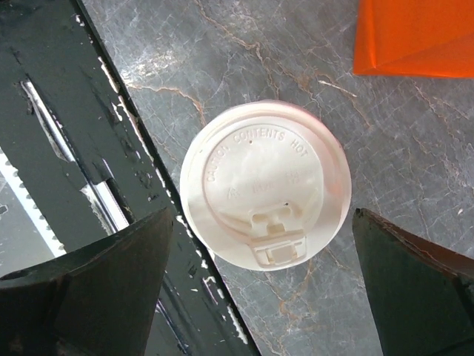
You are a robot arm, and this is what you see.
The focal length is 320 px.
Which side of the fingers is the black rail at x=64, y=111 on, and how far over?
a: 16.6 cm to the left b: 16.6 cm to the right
a
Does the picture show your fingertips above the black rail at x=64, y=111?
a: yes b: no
b
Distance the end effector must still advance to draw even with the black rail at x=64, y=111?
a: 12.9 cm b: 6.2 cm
a
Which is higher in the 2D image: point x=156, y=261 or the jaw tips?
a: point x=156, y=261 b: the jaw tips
b
